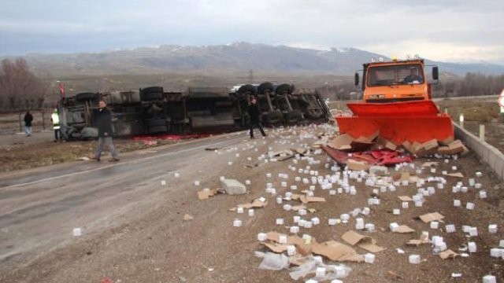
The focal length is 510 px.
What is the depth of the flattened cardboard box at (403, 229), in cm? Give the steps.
Endpoints: (392, 230), (415, 230)
True size: about 29.3 cm
Apparent size = 415 - 392 = 23 px
Depth = focal length * true size / apparent size = 510 * 29.3 / 23 = 649.7 cm
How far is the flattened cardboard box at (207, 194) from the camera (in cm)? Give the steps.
Endpoints: (197, 196), (218, 190)
True size: about 38.2 cm
Apparent size = sqrt((218 - 197)^2 + (196 - 190)^2) = 22 px
Depth = focal length * true size / apparent size = 510 * 38.2 / 22 = 885.5 cm
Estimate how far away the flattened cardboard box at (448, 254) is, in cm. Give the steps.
Endpoints: (439, 256), (457, 253)
True size: about 21.0 cm
Apparent size = sqrt((457 - 439)^2 + (256 - 253)^2) = 18 px
Depth = focal length * true size / apparent size = 510 * 21.0 / 18 = 595.0 cm
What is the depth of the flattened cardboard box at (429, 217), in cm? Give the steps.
Endpoints: (419, 219), (442, 215)
True size: about 32.7 cm
Apparent size = sqrt((442 - 419)^2 + (219 - 215)^2) = 23 px
Depth = focal length * true size / apparent size = 510 * 32.7 / 23 = 725.1 cm
